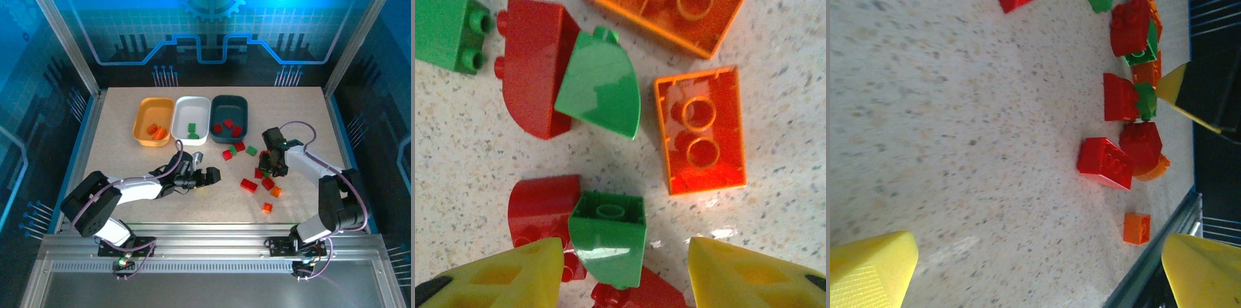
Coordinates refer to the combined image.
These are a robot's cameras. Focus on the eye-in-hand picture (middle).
Depth to the green brick at (608, 240), please. [millimeters]
Answer:
101
Depth to the spot at (595, 191), please. [millimeters]
Answer:
130
Depth to the spot at (635, 132), please. [millimeters]
Answer:
91
Depth to the spot at (482, 131), please. [millimeters]
Answer:
126
Depth to the spot at (520, 12), please. [millimeters]
Answer:
85
Depth to the spot at (600, 238), please. [millimeters]
Answer:
101
How far does the camera sit from the spot at (427, 75)? [millimeters]
Answer:
122
